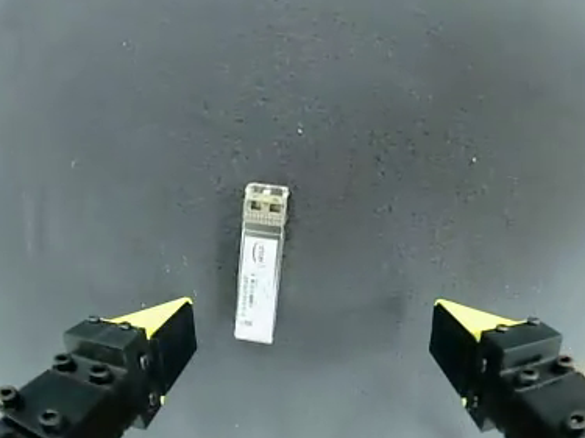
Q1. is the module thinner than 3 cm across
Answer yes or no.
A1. yes

